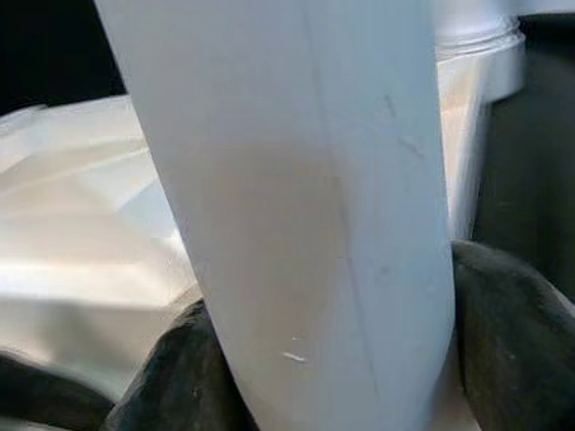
**Question:** Quick one: depth of point column 243, row 356? Roughly is fine. Answer in a sentence.
**Answer:** Seen from the camera, point column 243, row 356 lies at a depth of 7 cm.

**Question:** Point column 299, row 289 and point column 532, row 313: distance? Roughly is fine. Answer in a sentence.
**Answer:** As the crow flies, point column 299, row 289 to point column 532, row 313 is 3 cm.

**Question:** How far does point column 391, row 69 sit from point column 257, row 403? Roughly is fine. Answer in a sentence.
**Answer:** A straight line from point column 257, row 403 to point column 391, row 69 would be 5 cm long.

**Question:** Has point column 532, row 313 got more than 8.4 cm of space between it and the camera?
**Answer:** No.

